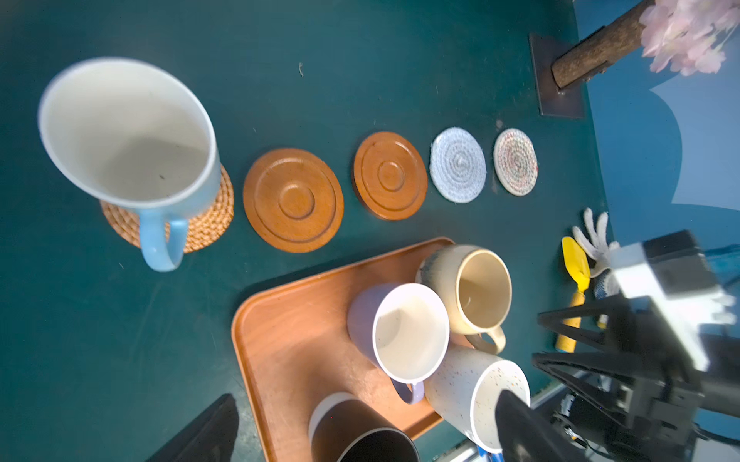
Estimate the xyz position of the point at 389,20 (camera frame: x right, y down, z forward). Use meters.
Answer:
(0.030, -0.283, 0.355)

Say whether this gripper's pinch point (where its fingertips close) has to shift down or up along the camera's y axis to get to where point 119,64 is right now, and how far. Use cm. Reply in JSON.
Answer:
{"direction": "up", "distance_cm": 14.4}

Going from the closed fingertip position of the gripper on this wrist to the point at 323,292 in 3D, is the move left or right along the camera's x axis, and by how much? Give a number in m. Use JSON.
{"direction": "left", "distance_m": 0.051}

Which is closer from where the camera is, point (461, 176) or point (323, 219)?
point (323, 219)

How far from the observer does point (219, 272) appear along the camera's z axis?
0.262 metres

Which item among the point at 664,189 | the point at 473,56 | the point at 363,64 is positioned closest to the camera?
the point at 363,64

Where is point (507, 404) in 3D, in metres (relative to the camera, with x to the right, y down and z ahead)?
(0.046, 0.050, 0.084)

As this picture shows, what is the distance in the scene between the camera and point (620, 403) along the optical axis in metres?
0.221

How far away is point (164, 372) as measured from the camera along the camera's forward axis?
0.788ft

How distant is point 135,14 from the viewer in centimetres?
24.5

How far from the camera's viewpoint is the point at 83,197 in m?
0.224

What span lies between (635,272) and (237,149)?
0.367 metres

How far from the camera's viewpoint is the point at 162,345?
241 mm

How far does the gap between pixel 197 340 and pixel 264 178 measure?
163mm

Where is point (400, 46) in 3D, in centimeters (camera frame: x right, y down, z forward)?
(4.7, -25.4, 36.0)

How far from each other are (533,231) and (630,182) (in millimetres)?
272

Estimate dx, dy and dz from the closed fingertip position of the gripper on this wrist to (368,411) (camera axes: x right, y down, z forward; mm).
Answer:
(1, 106, 156)

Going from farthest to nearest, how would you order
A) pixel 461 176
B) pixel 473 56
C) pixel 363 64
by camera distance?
pixel 473 56 → pixel 461 176 → pixel 363 64

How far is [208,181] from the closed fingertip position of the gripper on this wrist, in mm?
158

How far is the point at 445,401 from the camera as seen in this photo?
29.3 centimetres

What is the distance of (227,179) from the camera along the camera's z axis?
0.865ft

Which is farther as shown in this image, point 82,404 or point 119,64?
point 82,404

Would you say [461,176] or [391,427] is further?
[461,176]

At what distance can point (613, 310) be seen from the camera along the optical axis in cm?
24.5

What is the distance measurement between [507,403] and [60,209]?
34.2cm

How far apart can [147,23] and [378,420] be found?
1.351 feet

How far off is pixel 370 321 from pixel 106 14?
35.8cm
